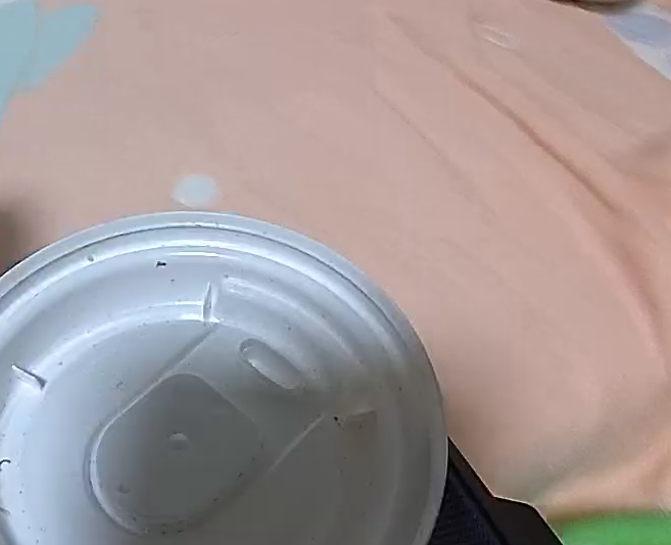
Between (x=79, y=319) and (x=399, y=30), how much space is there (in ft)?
0.932

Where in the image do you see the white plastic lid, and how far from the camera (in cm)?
(181,474), 10.3 cm

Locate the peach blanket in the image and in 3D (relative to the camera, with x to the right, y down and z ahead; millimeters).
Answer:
(375, 106), at (21, -77, 288)

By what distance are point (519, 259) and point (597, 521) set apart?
9.9cm

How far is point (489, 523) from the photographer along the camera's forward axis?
9.0cm

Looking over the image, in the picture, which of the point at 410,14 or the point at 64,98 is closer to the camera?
the point at 64,98

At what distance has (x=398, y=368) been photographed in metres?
0.109

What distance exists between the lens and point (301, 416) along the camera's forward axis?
11.0 cm

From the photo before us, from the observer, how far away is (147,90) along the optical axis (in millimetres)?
301

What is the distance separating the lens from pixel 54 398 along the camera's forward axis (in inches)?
4.18

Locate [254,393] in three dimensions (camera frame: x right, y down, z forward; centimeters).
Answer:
(-1.4, 2.2, 11.3)

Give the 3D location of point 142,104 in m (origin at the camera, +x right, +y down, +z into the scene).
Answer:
(-0.093, -0.084, 0.293)

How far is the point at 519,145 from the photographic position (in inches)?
10.48

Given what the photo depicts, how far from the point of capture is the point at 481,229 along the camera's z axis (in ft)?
0.775

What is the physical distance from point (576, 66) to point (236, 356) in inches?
11.83

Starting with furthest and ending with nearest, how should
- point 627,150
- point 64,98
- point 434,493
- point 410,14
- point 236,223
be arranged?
point 410,14 → point 64,98 → point 627,150 → point 236,223 → point 434,493

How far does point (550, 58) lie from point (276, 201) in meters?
0.200

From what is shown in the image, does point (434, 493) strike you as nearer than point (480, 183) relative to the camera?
Yes

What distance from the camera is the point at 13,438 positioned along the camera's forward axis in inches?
3.90
